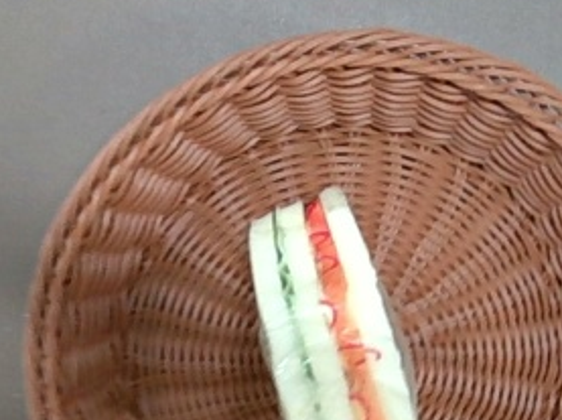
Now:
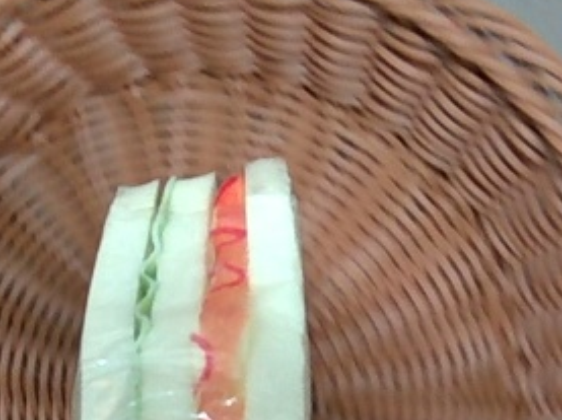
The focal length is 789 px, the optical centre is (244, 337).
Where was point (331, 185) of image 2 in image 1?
[402, 190]
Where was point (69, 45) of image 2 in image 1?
[211, 137]
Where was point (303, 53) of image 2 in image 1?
[370, 107]
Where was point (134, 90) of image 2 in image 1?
[252, 153]
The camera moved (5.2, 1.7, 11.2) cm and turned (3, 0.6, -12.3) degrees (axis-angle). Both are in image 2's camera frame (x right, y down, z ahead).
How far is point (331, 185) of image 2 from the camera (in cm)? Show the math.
Same point in image 1: (402, 190)
Lens distortion: small
Corrected for the turn = (402, 190) rotated by (-3, -0.6, 12.3) degrees = (415, 268)
Shift in x = 415 − 331 = 84 px
Pixels from centre = 415 − 244 = 171 px
Depth = (focal length × move right − pixels from centre × move ahead) / shift = (789 × 5.2 − 171 × 11.2) / 84 = (4102.8 − 1915.2) / 84 = 2187.6 / 84 = 26.0 cm
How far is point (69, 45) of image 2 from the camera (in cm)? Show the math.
Same point in image 1: (211, 137)
Lens distortion: small
Corrected for the turn = (211, 137) rotated by (-3, -0.6, 12.3) degrees = (242, 177)
Shift in x = 242 − 69 = 173 px
Pixels from centre = 242 − 244 = -2 px
Depth = (focal length × move right − pixels from centre × move ahead) / shift = (789 × 5.2 − (-2) × 11.2) / 173 = (4102.8 − (-22.4)) / 173 = 4125.2 / 173 = 23.8 cm
